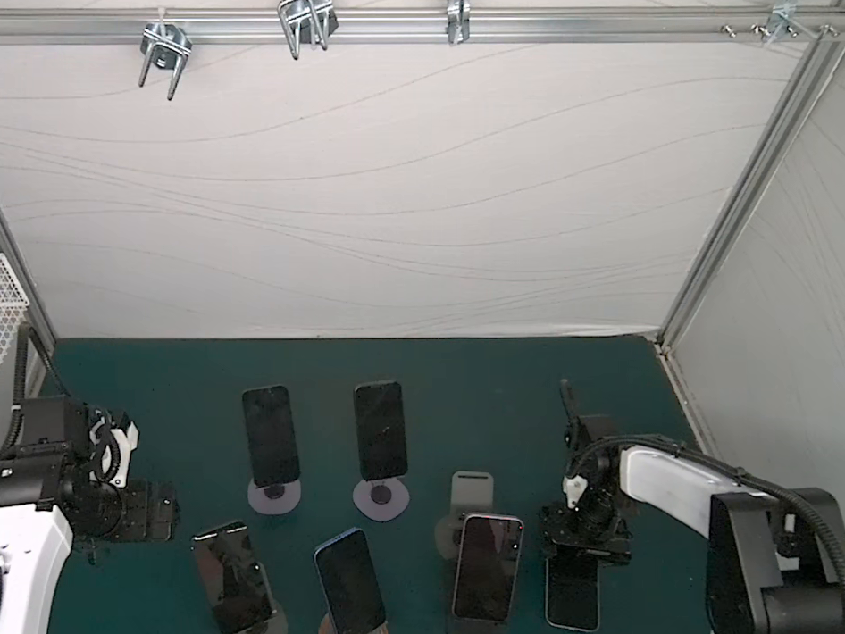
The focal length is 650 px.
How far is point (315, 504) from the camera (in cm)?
101.9
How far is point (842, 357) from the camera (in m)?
0.863
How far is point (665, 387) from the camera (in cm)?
119.0
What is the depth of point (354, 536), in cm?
77.4
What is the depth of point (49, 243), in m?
1.103
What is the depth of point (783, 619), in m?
0.495
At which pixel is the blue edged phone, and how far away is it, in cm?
(346, 572), 78.4 cm
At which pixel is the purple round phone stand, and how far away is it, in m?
(380, 500), 1.023 m
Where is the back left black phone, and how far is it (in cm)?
(271, 440), 96.0 cm
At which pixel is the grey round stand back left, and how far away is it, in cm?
(282, 499), 102.3 cm
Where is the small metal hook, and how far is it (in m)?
(458, 22), 0.808 m
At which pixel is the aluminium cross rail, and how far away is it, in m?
(795, 23), 0.770 m
